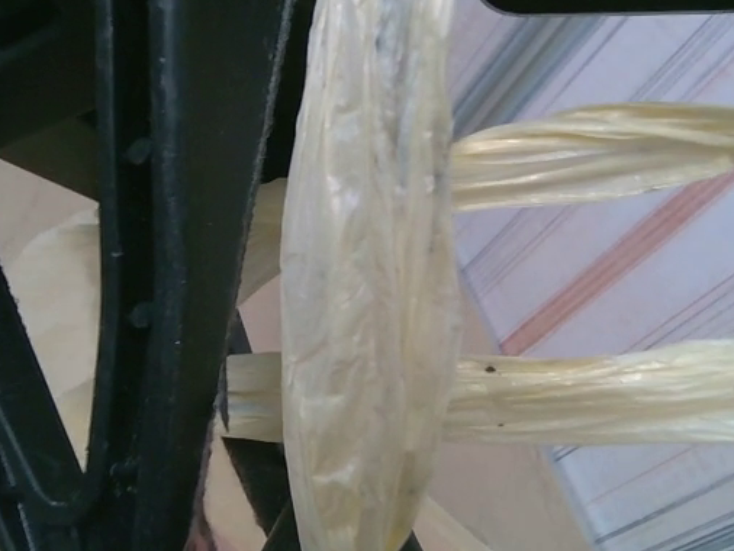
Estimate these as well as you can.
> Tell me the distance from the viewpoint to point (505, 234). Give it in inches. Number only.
29.8
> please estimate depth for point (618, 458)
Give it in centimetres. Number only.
57.8
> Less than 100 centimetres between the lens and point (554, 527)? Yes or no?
yes
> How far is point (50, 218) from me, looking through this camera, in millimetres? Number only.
445
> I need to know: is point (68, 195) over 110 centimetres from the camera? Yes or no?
no
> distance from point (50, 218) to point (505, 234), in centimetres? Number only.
53.6
